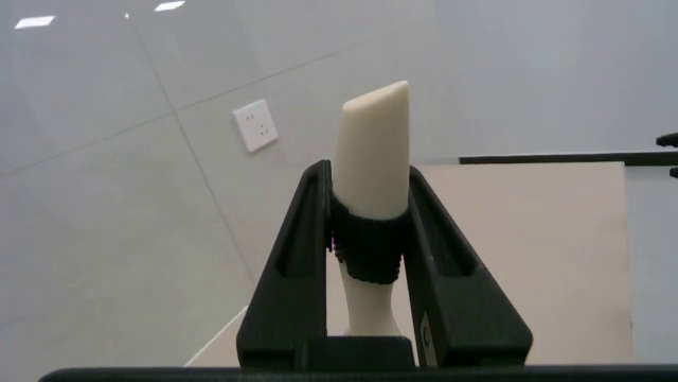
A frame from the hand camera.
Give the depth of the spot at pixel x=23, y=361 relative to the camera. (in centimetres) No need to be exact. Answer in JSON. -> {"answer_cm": 43}
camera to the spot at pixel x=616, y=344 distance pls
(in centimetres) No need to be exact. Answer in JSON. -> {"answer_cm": 43}
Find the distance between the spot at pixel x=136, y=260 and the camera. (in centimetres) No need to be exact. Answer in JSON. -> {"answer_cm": 54}
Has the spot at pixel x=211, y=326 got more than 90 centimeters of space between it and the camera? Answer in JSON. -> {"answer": false}
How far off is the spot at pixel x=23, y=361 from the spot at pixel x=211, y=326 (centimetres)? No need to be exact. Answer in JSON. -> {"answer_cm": 26}
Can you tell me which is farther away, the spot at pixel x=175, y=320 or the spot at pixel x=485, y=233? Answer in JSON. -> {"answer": "spot at pixel x=485, y=233"}
